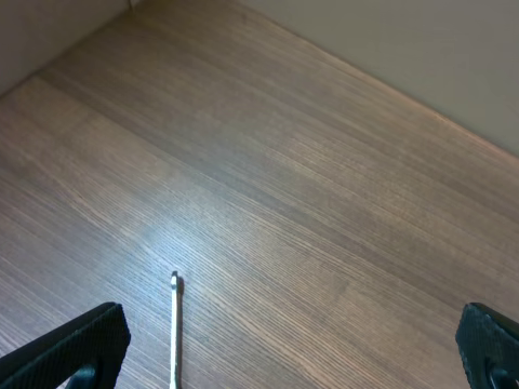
fingertips to the thin metal rod under 170 millimeters?
No
